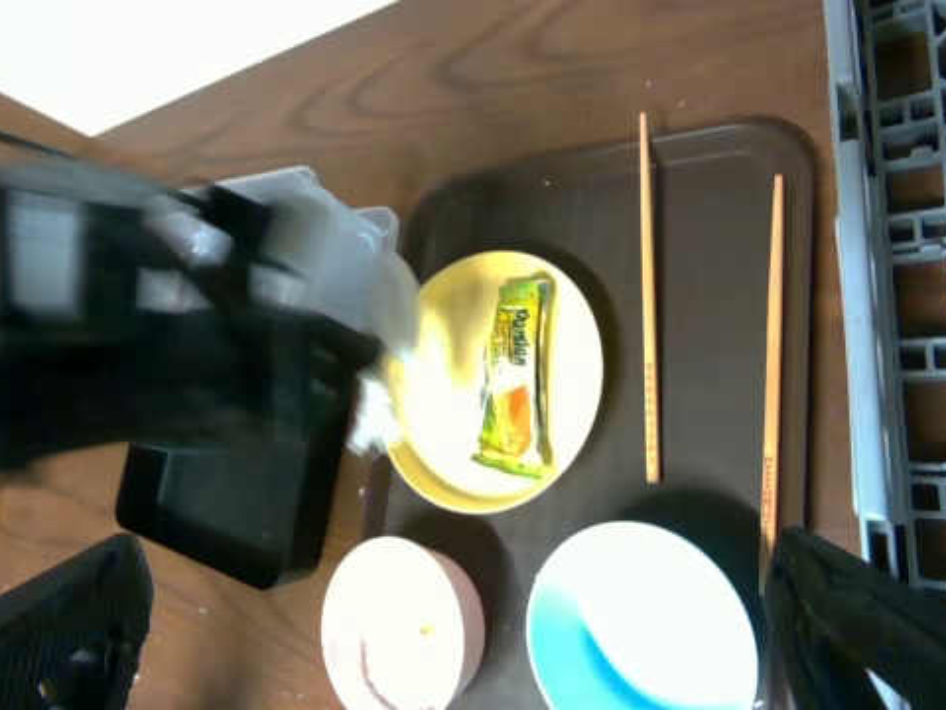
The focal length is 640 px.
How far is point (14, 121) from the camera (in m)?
0.931
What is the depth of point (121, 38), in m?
0.746
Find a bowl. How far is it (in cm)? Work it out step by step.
Pixel: (641, 641)
Opposite edges: (527, 616), (747, 616)
Span in pixels = 747 − 527 = 220 px
True span ≈ 11.7 cm
Distance from the camera = focal length × true span ÷ span in pixels = 640 × 11.7 ÷ 220 = 34.0 cm
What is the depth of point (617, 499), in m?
0.393
